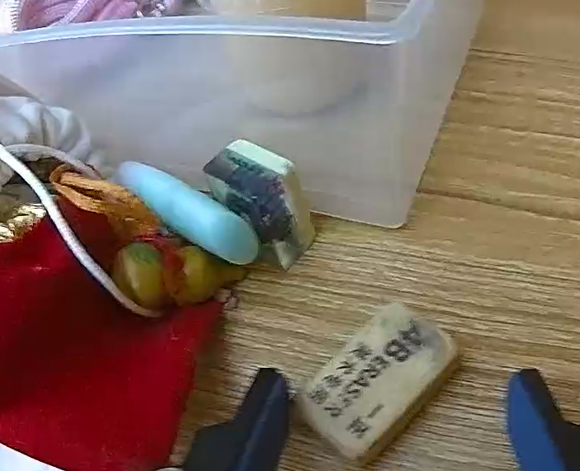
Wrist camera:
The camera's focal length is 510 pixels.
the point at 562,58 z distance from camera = 0.201 meters
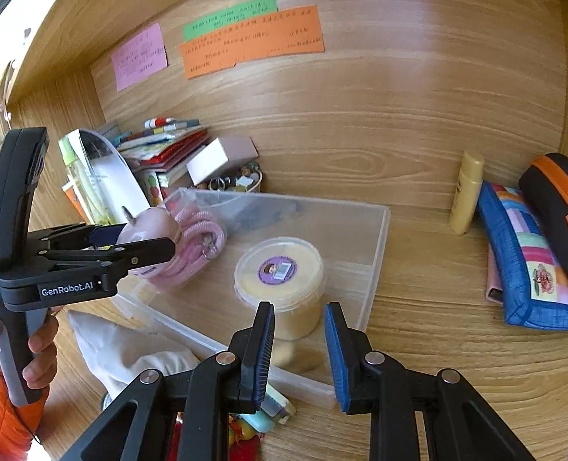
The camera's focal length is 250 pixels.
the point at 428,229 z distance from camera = 0.281 meters
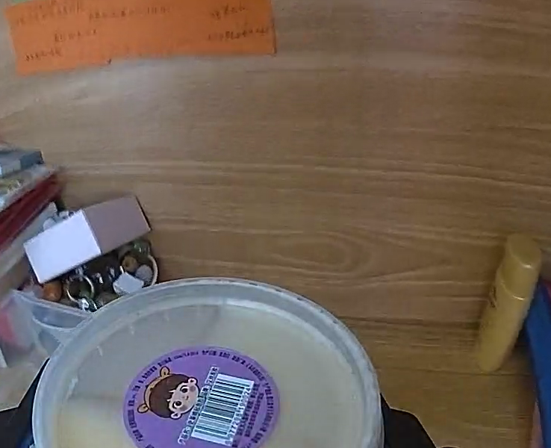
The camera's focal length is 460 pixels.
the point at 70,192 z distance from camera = 0.371 meters
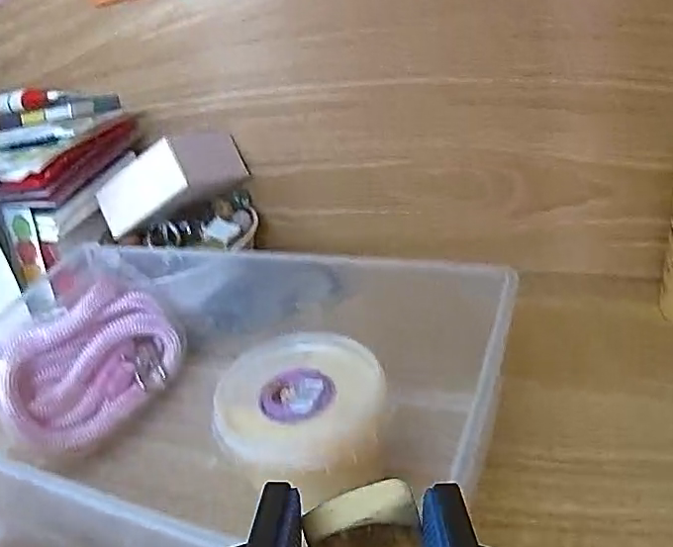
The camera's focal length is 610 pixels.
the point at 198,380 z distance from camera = 0.346 meters
